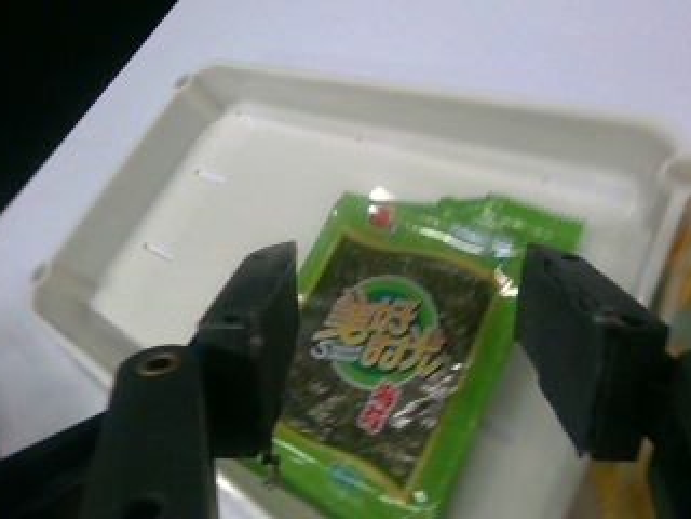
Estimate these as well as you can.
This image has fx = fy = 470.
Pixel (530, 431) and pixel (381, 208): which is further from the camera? Pixel (381, 208)
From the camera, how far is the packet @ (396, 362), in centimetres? 19.6cm
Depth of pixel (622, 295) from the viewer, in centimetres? 7.8cm
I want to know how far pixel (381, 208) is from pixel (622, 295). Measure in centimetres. 15.5cm
